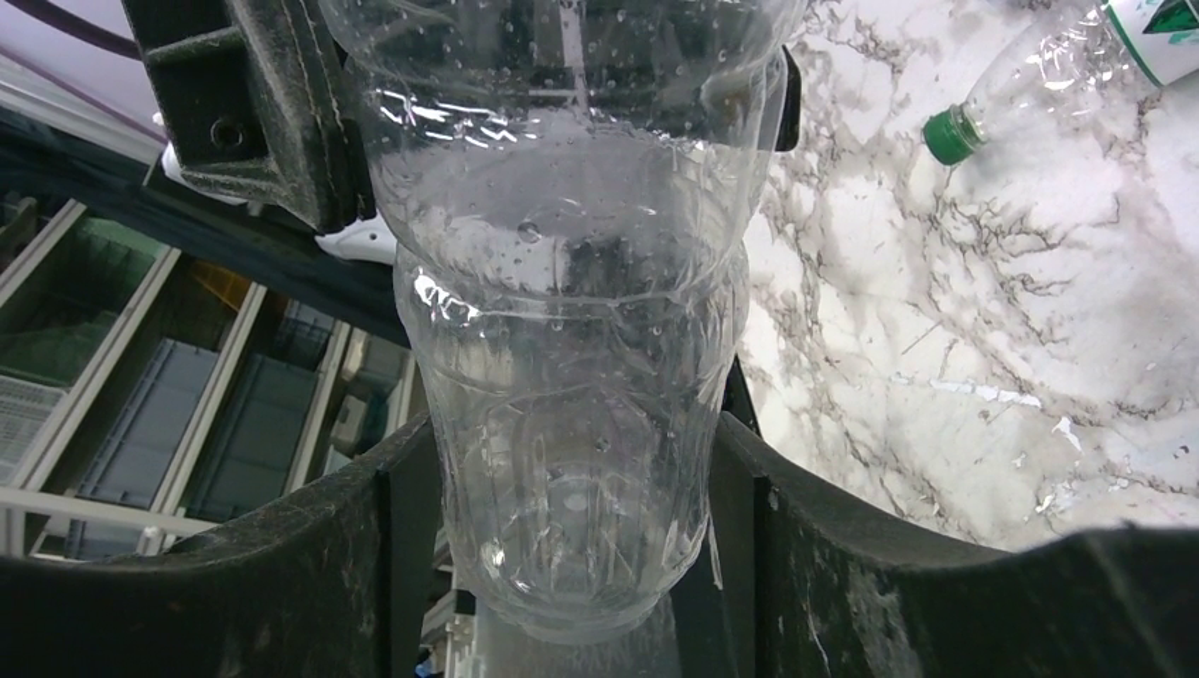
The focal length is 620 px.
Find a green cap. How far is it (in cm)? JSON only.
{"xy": [946, 140], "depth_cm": 36.0}
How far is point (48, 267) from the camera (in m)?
2.028
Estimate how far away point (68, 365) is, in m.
1.885
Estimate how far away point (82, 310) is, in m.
2.008
